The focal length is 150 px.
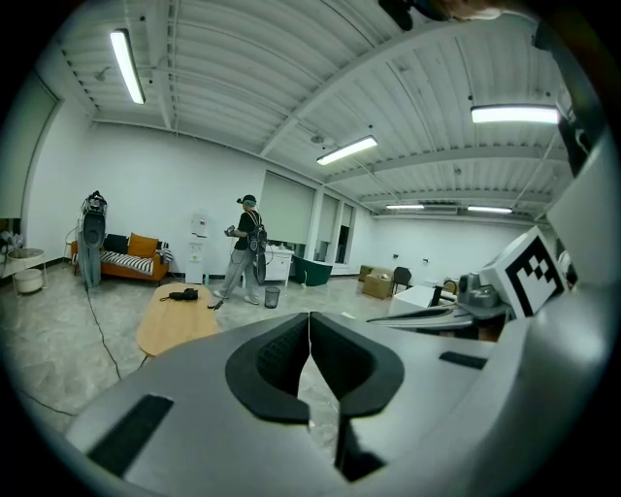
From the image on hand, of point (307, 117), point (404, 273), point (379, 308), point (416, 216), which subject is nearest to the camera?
point (307, 117)

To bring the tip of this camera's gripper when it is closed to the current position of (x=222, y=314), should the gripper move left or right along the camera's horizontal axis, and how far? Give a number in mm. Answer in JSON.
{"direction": "left", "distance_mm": 1057}

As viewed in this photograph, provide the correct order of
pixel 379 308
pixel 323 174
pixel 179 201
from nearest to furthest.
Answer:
pixel 179 201
pixel 379 308
pixel 323 174

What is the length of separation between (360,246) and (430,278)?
2.77 meters

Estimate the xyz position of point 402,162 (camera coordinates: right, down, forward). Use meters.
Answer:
(1.739, -1.519, 2.232)

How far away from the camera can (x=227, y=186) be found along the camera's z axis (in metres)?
2.59

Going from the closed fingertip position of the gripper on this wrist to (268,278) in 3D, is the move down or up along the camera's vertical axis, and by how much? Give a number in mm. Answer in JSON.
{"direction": "down", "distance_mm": 623}

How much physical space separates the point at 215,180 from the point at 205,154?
0.56 meters

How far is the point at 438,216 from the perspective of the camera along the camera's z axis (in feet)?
12.54

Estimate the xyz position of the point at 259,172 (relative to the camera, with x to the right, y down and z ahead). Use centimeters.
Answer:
(-106.5, -159.1, 294.9)

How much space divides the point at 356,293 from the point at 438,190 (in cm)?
339.6

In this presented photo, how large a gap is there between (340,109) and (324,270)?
319.2 cm

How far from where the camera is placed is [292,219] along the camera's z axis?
12.268ft

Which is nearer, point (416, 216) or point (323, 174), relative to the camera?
point (323, 174)

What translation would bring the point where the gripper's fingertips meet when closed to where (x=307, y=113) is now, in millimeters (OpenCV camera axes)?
(-20, -1725, 1382)

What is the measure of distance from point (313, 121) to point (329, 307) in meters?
3.03

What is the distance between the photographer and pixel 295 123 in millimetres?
1748

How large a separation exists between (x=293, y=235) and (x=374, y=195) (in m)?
2.94

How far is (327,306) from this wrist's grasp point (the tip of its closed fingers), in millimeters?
2556

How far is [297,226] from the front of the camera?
12.664ft

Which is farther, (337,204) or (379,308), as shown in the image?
(337,204)

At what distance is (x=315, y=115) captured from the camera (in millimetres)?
1697

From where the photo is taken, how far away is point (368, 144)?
170.7cm

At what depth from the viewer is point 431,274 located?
4091 millimetres

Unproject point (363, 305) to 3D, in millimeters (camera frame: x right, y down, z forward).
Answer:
(1093, 1203, 2679)

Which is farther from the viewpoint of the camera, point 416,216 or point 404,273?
point 416,216

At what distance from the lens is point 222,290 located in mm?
1993
